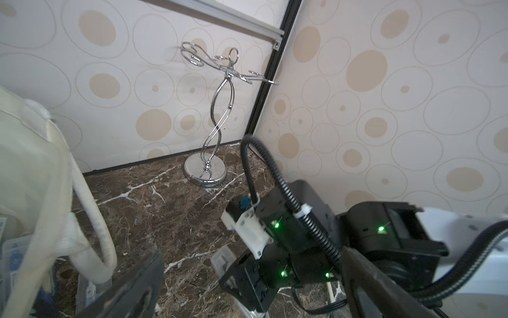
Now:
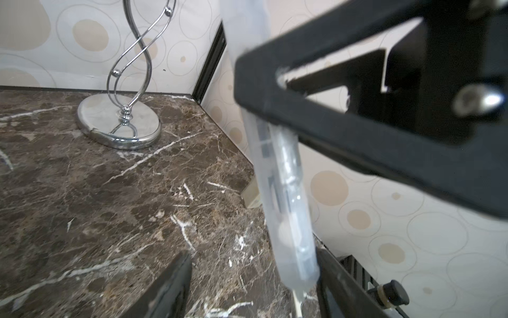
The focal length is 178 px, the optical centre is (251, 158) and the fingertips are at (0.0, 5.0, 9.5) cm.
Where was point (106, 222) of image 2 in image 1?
[206, 230]
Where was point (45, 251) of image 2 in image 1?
[183, 243]
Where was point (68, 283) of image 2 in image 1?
[195, 259]
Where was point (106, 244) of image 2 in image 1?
[208, 242]
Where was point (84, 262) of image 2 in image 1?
[199, 250]
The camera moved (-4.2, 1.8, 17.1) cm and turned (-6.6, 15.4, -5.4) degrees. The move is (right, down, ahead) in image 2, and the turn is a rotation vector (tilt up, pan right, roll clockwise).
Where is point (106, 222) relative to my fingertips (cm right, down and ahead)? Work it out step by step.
Same point in image 1: (206, 230)
Lens distortion: small
Without the rotation = (206, 230) rotated by (6.6, -15.4, 5.4) degrees = (147, 207)
Parallax in x = 147 - 106 = 41 px
Pixels from centre = 147 - 251 = -104 px
Depth = (focal length * move right - pixels from centre * move ahead) / parallax = (178 * (-4.2) - (-104) * 17.1) / 41 = (-747.6 - (-1778.4)) / 41 = 1030.8 / 41 = 25.1 cm
Right of the camera: about -20.6 cm
Down from the camera: about 8.5 cm
From the fingertips = (right, down, depth) - fingertips = (-20.6, 8.5, 25.1) - (0.0, 5.0, 9.5) = (-20.6, 3.5, 15.6) cm
Between the fingers? no
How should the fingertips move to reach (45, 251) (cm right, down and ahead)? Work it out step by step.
Same point in image 1: (183, 243)
Lens distortion: small
Without the rotation = (183, 243) rotated by (6.6, -15.4, 5.4) degrees = (117, 220)
Parallax in x = 117 - 45 = 72 px
Pixels from centre = 117 - 251 = -134 px
Depth = (focal length * move right - pixels from centre * move ahead) / parallax = (178 * (-4.2) - (-134) * 17.1) / 72 = (-747.6 - (-2291.4)) / 72 = 1543.8 / 72 = 21.4 cm
Right of the camera: about -25.0 cm
Down from the camera: about 10.4 cm
From the fingertips = (right, down, depth) - fingertips = (-25.0, 10.4, 21.4) - (0.0, 5.0, 9.5) = (-25.0, 5.4, 11.9) cm
Between the fingers? no
